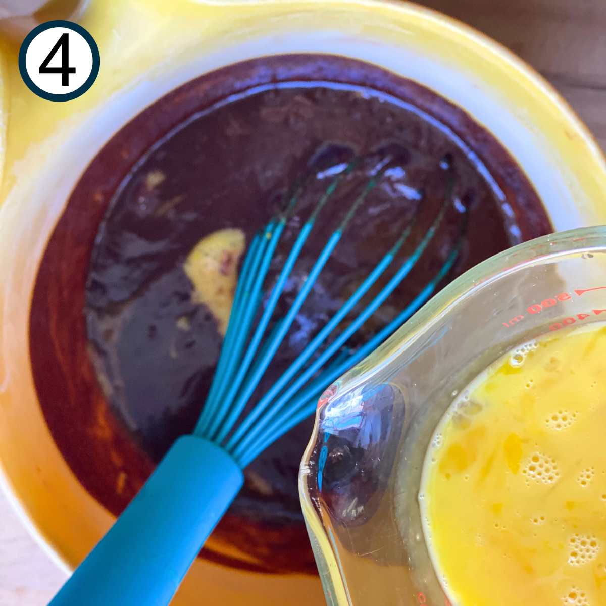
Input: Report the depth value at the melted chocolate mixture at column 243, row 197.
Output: ~12.4 inches
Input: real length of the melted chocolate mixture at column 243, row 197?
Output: ~7.5 inches
